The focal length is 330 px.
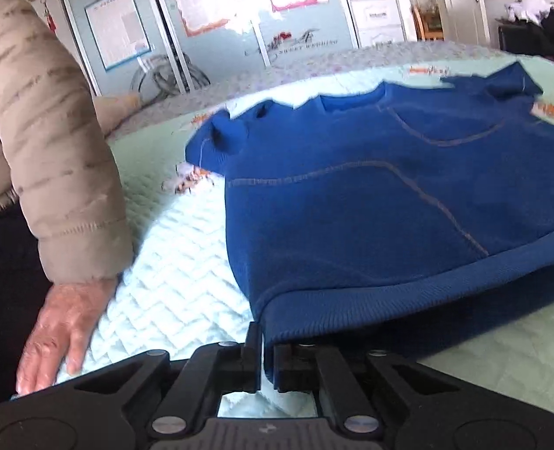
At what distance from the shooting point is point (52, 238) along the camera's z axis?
0.842ft

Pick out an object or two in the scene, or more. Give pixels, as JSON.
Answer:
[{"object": "deep-blue knit sweater", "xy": [372, 195]}]

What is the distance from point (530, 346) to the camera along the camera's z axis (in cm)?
12.8

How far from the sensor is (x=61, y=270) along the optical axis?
0.862 ft

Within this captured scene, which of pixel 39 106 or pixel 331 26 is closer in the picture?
pixel 39 106

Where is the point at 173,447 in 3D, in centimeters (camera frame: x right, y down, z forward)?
(-2.0, 4.4, 5.1)

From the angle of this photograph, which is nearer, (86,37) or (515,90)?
(515,90)

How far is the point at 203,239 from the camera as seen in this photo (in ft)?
0.989

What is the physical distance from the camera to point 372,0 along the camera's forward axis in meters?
1.975

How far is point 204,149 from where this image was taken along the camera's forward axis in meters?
0.450

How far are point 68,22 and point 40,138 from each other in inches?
104.63

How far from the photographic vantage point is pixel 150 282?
266 millimetres

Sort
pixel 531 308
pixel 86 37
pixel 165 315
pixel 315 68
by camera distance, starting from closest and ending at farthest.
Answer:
pixel 531 308, pixel 165 315, pixel 315 68, pixel 86 37

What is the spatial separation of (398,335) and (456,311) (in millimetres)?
39

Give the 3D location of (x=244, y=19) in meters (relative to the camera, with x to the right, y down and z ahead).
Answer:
(-0.224, -1.536, 2.072)

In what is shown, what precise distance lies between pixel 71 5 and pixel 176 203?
8.874 feet

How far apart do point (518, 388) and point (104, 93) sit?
2861mm

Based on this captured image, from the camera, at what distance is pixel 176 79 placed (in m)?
2.279
